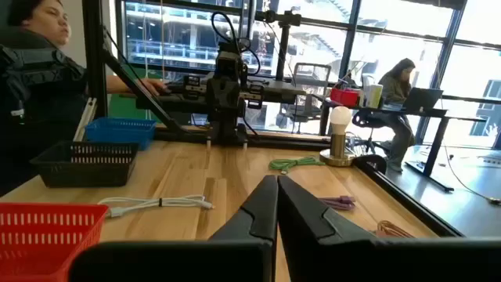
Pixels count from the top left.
### To line the hand up with the red basket at [49, 231], how far left or right, and how far up or down, in mm? No need to be exact.
left by 263; down by 155

### What lateral offset do the fingertips have to make up to be aligned with the black basket at [79, 164], in mm? No need to be exact.
left by 312

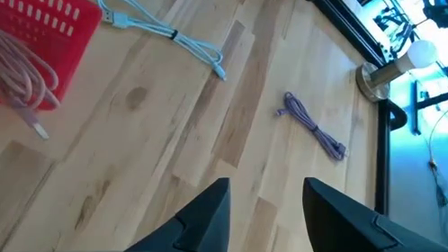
### To line the hand up with the red basket at [28, 4], how far left or right, and how far up or down, in mm? No need to be exact.
left by 207; up by 79

